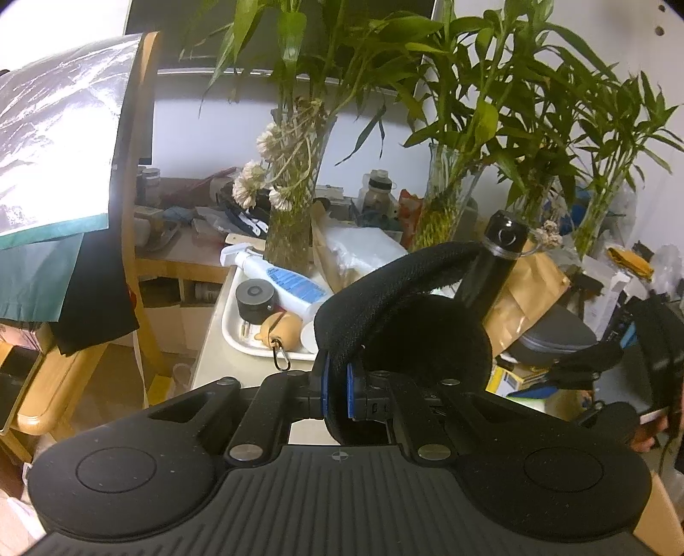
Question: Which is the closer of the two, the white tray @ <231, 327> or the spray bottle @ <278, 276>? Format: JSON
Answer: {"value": "white tray"}

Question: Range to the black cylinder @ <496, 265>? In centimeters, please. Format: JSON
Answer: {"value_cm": 40.6}

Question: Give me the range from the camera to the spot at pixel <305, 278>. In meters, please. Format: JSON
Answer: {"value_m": 0.510}

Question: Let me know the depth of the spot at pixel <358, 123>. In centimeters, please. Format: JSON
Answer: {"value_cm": 89.8}

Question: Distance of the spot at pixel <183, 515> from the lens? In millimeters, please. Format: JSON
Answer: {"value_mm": 38}

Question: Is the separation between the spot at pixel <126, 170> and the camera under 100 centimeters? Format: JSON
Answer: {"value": true}

